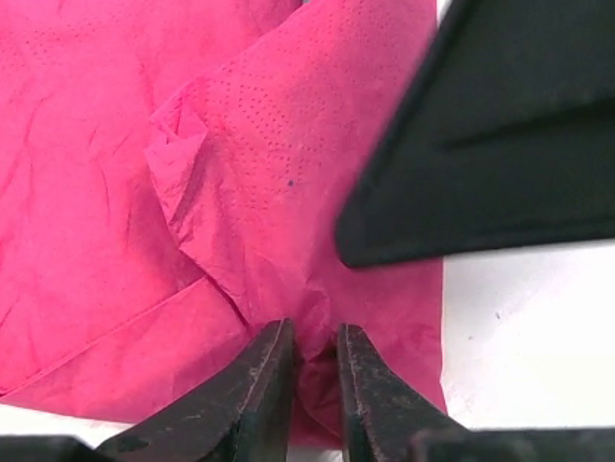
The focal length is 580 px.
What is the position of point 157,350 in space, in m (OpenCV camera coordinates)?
(-0.037, 0.029, 0.142)

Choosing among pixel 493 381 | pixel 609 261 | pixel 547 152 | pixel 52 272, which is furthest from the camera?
pixel 609 261

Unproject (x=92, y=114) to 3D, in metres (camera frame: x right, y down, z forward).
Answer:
(-0.058, -0.031, 0.162)

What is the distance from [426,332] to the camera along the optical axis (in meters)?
0.160

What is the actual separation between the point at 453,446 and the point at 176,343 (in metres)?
0.119

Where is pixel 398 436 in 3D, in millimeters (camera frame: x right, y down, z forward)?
(12, 27, 75)

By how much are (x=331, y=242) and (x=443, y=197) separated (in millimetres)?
46

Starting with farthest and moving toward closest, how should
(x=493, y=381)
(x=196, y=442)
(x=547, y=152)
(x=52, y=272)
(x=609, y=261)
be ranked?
(x=609, y=261)
(x=493, y=381)
(x=52, y=272)
(x=547, y=152)
(x=196, y=442)

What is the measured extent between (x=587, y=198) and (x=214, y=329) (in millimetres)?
92

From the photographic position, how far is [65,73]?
16.6 centimetres

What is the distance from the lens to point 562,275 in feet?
0.609

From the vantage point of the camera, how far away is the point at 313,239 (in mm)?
153

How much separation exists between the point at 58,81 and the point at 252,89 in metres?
0.055

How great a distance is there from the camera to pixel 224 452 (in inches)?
2.81

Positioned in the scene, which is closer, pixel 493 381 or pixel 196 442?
pixel 196 442

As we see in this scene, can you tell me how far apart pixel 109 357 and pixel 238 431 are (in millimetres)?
69

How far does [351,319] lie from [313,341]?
1.2cm

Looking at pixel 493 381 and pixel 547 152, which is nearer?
pixel 547 152

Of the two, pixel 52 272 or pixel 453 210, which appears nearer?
pixel 453 210

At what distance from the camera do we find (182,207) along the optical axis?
0.143 meters

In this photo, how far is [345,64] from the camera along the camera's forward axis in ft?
0.544

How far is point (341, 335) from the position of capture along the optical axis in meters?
0.132

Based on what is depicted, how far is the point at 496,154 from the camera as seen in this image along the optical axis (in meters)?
0.108
